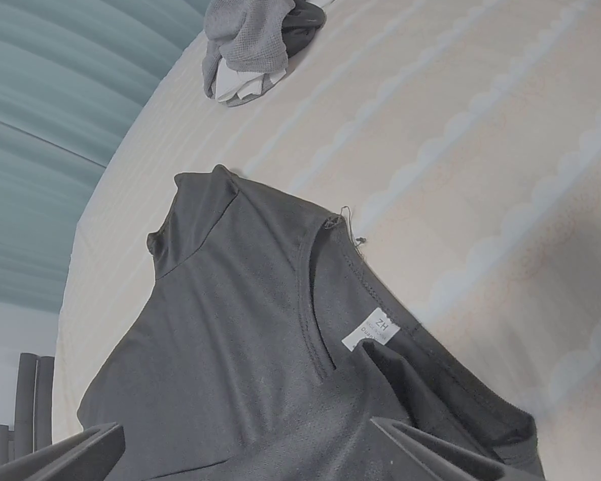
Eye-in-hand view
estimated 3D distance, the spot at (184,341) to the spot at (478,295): 25.5 centimeters.
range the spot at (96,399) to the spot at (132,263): 26.3 centimeters.
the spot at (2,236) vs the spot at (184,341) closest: The spot at (184,341).
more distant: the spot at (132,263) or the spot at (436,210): The spot at (132,263).
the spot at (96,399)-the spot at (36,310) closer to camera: The spot at (96,399).
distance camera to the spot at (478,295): 13.6 centimeters.
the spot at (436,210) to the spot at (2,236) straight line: 229.6 centimeters.
